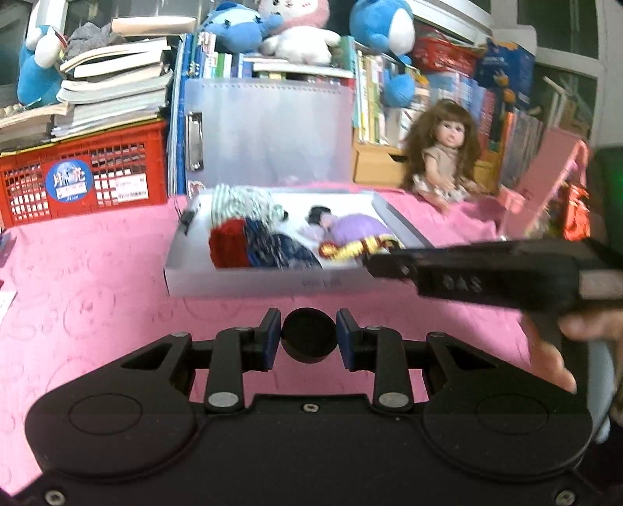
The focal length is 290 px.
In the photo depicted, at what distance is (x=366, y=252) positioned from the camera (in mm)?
320

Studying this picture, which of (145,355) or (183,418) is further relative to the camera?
(145,355)

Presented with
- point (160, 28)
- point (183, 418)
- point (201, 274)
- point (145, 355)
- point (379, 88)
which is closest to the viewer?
point (183, 418)

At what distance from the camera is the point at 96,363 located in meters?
0.173

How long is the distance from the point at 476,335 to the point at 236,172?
17.18 inches

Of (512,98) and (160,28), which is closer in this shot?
(160,28)

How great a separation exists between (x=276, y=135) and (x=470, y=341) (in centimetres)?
44.2

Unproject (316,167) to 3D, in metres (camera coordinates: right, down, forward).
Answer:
(0.013, -0.149, 0.545)

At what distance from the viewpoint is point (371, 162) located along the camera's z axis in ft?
1.960

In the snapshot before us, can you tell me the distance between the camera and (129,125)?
361mm

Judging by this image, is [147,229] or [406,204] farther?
[406,204]

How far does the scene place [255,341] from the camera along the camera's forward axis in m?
0.101

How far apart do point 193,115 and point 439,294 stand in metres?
0.434

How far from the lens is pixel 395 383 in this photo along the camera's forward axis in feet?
0.216

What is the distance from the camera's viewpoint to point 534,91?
62.3 centimetres

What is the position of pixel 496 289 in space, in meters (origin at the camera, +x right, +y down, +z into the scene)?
(0.091, 0.021, 0.120)

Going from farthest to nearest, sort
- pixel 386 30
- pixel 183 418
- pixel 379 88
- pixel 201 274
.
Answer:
pixel 379 88, pixel 386 30, pixel 201 274, pixel 183 418

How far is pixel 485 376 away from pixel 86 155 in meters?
0.545

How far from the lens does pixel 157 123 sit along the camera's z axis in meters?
0.380

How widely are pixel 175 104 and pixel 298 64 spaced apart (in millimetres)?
243

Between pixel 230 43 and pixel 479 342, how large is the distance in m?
0.596

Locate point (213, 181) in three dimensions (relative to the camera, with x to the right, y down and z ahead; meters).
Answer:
(-0.164, -0.108, 0.465)

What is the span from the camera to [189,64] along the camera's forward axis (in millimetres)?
379
